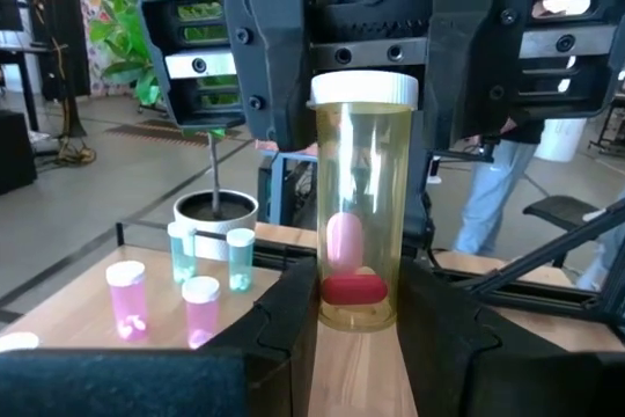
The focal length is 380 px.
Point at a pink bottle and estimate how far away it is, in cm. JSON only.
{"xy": [125, 272], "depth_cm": 29.6}
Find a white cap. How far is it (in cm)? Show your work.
Pixel: (342, 86)
Opposite edges: (311, 86), (417, 91)
Apparent size = sqrt((417 - 311)**2 + (91 - 86)**2) = 106 px
True size ~ 2.7 cm
Depth = focal length * true size / apparent size = 380 * 2.7 / 106 = 9.7 cm
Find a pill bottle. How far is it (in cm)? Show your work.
Pixel: (365, 100)
Opposite edges: (340, 329), (366, 71)
Apparent size = sqrt((366 - 340)**2 + (329 - 71)**2) = 259 px
True size ~ 6.4 cm
Depth = focal length * true size / apparent size = 380 * 6.4 / 259 = 9.4 cm
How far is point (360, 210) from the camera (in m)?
0.095
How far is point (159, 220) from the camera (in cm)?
266.5
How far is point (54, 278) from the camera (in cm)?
195.5
